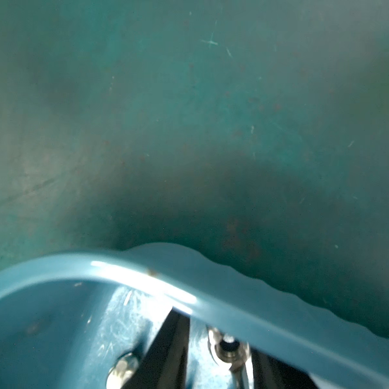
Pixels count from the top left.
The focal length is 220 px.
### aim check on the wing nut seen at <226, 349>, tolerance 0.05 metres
Yes

